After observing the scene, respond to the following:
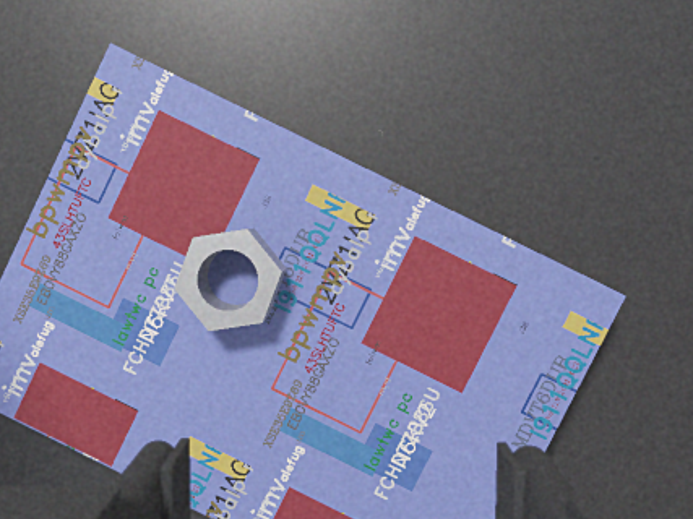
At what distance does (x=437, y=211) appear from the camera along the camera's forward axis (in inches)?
9.76

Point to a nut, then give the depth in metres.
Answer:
[203,294], 0.238 metres

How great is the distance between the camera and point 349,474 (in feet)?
0.834

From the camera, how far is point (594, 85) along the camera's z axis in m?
0.267

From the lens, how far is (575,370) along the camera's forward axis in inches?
9.87

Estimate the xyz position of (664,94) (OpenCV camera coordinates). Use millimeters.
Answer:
(121, -63, 266)

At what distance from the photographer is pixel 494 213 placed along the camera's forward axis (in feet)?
0.886

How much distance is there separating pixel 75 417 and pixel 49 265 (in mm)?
57

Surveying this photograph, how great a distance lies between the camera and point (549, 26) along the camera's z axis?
0.265 m

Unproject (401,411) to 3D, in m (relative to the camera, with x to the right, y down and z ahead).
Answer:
(0.020, 0.055, 0.253)

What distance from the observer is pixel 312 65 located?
0.268m

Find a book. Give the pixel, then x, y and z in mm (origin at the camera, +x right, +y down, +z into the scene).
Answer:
(340,349), at (-2, 32, 252)

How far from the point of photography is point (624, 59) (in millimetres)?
266
